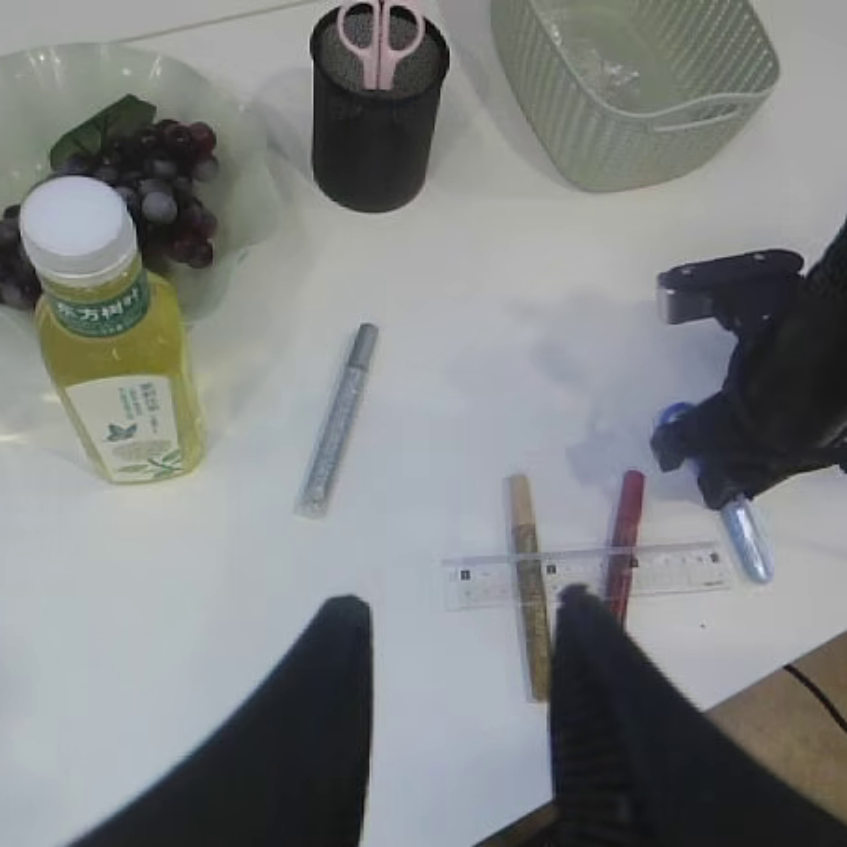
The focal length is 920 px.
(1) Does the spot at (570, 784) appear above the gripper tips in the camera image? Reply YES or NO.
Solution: NO
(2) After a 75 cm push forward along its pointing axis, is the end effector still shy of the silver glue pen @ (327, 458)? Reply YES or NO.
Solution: NO
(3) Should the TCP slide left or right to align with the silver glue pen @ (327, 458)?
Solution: left
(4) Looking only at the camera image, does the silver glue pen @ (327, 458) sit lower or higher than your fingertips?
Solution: higher
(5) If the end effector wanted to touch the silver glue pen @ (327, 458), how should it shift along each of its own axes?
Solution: 7.4 cm left; 13.9 cm down; 38.5 cm forward
